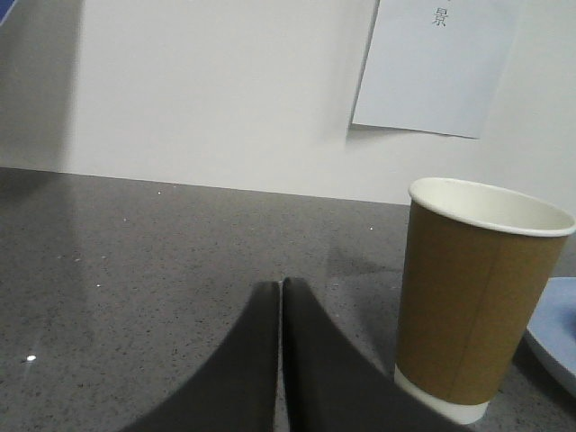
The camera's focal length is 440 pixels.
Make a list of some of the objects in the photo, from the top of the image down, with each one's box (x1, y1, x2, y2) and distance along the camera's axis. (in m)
1. white paper sheet: [353, 0, 524, 138]; 0.620 m
2. brown paper cup: [395, 178, 576, 424]; 0.227 m
3. light blue plate: [525, 277, 576, 397]; 0.352 m

